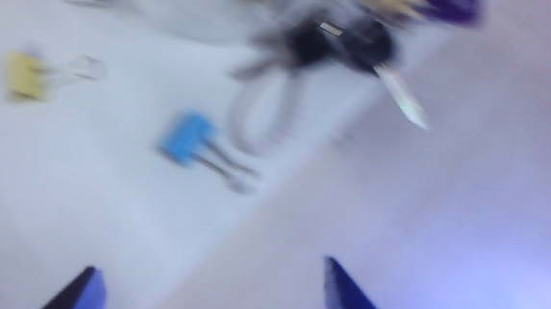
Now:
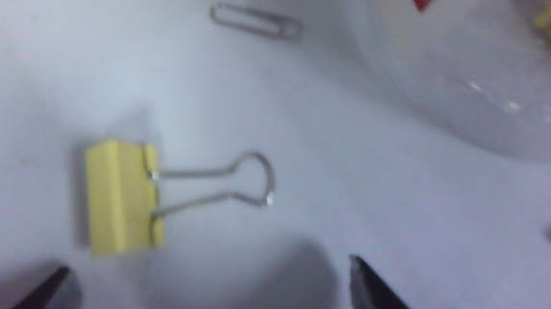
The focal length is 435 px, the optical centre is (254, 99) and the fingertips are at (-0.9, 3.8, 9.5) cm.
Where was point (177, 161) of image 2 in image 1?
[47, 64]
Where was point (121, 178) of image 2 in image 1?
[17, 66]
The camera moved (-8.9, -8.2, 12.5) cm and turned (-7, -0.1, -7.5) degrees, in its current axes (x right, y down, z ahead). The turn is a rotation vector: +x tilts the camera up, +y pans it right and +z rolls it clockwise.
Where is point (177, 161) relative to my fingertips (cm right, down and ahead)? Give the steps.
Same point in image 1: (47, 64)
Lens distortion: small
Without the rotation = (47, 64) rotated by (7, 0.1, 7.5) degrees = (53, -18)
Disparity in y = -18 - 161 = -179 px
Pixels from centre = -18 - 99 = -117 px
Depth = (focal length · move down - pixels from centre · move ahead) / disparity = (435 · (-8.2) - (-117) · 12.5) / (-179) = (-3567 - (-1462.5)) / (-179) = -2104.5 / (-179) = 11.8 cm
Right of the camera = (x - centre x) · depth / focal length = (177 - 254) · 11.8 / 435 = -2.1 cm
Down from the camera = (y - centre y) · depth / focal length = (161 - 99) · 11.8 / 435 = 1.7 cm
From the fingertips = (right, down, depth) - fingertips = (-2.1, 1.7, 11.8) - (-0.9, 3.8, 9.5) = (-1.2, -2.1, 2.3) cm
If I closed now, would that point be between the fingertips? no
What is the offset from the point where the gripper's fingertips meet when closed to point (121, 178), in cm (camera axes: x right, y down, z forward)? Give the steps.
Same point in image 1: (17, 66)
Lens distortion: small
Without the rotation = (17, 66) rotated by (7, 0.1, 7.5) degrees = (23, -20)
Disparity in y = -20 - 178 = -198 px
Pixels from centre = -20 - 99 = -119 px
Depth = (focal length · move down - pixels from centre · move ahead) / disparity = (435 · (-8.2) - (-119) · 12.5) / (-198) = (-3567 - (-1487.5)) / (-198) = -2079.5 / (-198) = 10.5 cm
Right of the camera = (x - centre x) · depth / focal length = (121 - 254) · 10.5 / 435 = -3.2 cm
Down from the camera = (y - centre y) · depth / focal length = (178 - 99) · 10.5 / 435 = 1.9 cm
From the fingertips = (right, down, depth) - fingertips = (-3.2, 1.9, 10.5) - (-0.9, 3.8, 9.5) = (-2.3, -1.9, 1.0) cm
If I closed now, would that point be between the fingertips? no
